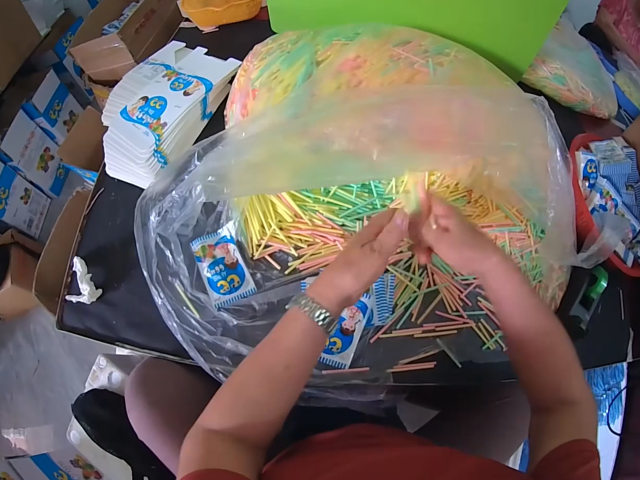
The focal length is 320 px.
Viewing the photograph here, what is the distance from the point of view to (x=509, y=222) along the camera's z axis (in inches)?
17.11

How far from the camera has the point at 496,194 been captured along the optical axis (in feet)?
1.42

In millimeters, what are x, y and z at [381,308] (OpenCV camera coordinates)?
(85, 93, 424)

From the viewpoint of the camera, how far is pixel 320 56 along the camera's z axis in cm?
43.2

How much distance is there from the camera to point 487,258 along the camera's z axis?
30.5cm

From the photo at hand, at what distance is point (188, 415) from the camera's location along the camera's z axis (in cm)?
31.9

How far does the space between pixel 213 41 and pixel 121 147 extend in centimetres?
57.8

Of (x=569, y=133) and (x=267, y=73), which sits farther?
(x=569, y=133)

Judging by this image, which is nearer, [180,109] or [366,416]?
[180,109]

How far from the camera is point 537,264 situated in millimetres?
430

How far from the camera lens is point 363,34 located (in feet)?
1.46

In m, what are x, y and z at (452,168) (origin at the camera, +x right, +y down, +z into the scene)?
(0.201, -0.108, 0.445)

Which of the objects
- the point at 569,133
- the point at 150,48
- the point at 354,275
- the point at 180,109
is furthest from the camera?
the point at 150,48

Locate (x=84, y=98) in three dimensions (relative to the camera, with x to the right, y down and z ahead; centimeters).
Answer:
(-138.9, -85.6, 138.3)

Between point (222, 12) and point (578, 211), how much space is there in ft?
2.81

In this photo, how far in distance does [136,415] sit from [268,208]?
345mm

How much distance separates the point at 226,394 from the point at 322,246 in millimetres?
246

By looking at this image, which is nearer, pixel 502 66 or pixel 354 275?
pixel 354 275

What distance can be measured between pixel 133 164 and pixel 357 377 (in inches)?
19.68

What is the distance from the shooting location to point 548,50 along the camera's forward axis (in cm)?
54.7

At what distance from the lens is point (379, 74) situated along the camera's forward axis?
0.43 m

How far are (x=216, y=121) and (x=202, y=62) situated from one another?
0.15m

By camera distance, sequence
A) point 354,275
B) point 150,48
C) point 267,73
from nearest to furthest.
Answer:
1. point 354,275
2. point 267,73
3. point 150,48
